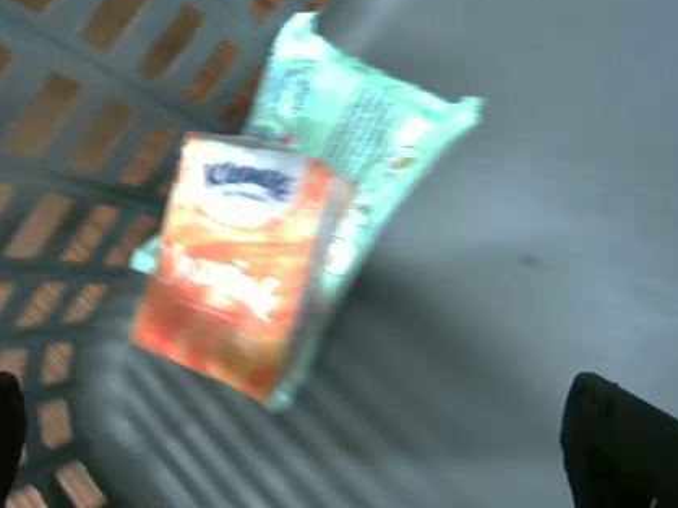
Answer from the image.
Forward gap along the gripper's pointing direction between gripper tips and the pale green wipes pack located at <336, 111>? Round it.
0.10 m
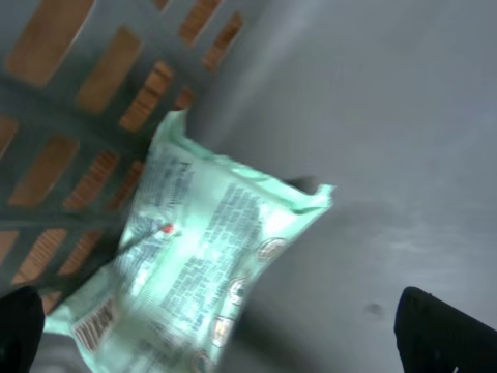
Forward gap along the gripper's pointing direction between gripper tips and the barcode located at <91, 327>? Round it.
0.04 m
